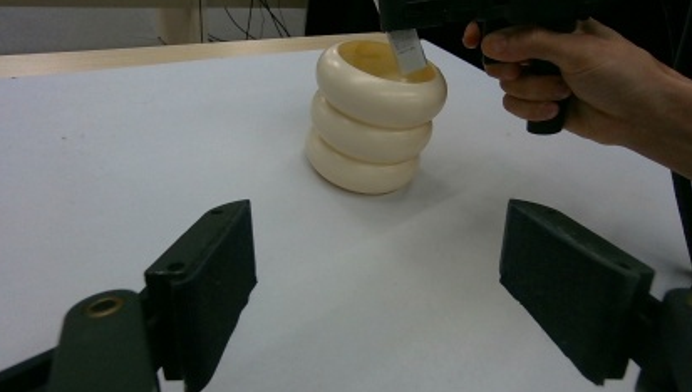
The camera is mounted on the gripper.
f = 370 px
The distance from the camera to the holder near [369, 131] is 26.8 centimeters.
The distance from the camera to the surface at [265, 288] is 22.8 centimeters.
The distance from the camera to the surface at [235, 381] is 18.5 centimeters.
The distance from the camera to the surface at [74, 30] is 184.8 centimeters.
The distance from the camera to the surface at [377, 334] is 21.9 centimeters.
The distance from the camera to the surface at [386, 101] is 24.9 centimeters.
